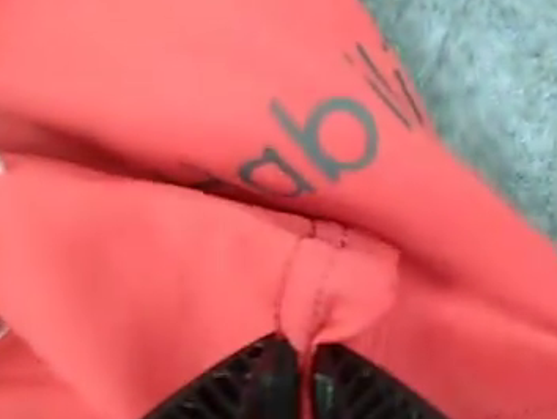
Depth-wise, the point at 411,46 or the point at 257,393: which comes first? The point at 257,393
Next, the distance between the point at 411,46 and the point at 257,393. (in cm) 7.4 cm
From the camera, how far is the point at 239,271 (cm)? 13.7 cm
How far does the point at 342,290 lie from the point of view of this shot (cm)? 13.7 cm
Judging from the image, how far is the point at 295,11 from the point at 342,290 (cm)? 5.1 cm
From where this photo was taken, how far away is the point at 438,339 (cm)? 14.3 cm
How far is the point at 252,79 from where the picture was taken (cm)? 12.8 cm
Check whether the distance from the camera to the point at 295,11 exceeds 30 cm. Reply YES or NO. NO
